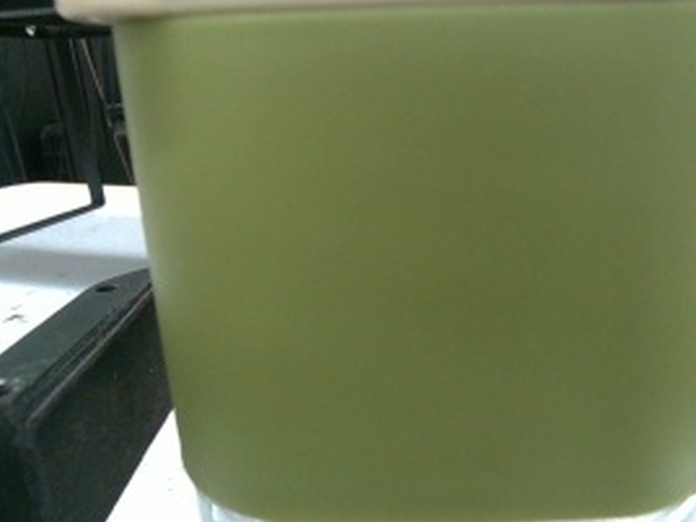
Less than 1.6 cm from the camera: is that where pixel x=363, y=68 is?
No.
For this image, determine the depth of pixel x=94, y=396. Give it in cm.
The camera is 7.0 cm from pixel x=94, y=396.
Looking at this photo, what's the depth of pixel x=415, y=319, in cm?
4.2 cm or so.
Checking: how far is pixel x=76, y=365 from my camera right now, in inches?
The depth is 2.6 in.
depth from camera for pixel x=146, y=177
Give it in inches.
That's 1.7 in.
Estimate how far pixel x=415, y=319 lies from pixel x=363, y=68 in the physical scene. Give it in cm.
Close to 1.8 cm.
